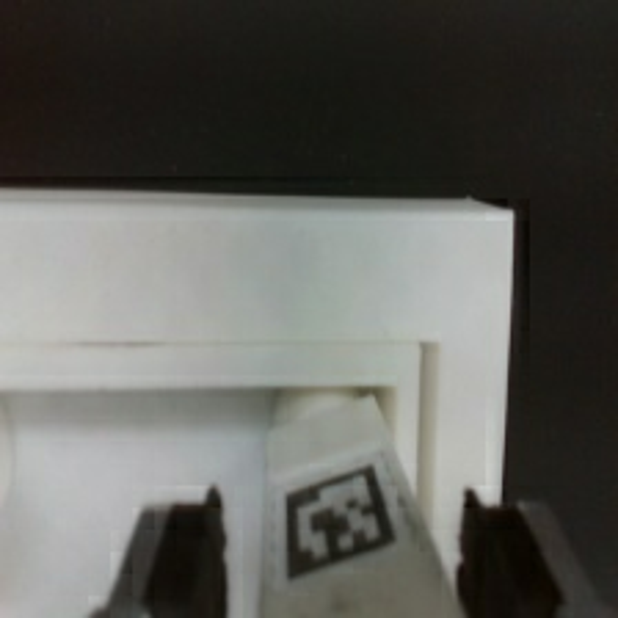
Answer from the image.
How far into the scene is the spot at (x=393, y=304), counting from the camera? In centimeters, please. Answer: 11.6
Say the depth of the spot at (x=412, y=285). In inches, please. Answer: 4.6
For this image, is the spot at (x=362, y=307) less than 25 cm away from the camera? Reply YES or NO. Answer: YES
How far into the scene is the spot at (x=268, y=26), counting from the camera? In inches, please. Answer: 5.2
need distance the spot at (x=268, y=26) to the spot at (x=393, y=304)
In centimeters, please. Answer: 6.1
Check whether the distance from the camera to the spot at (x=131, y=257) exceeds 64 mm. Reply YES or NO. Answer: YES
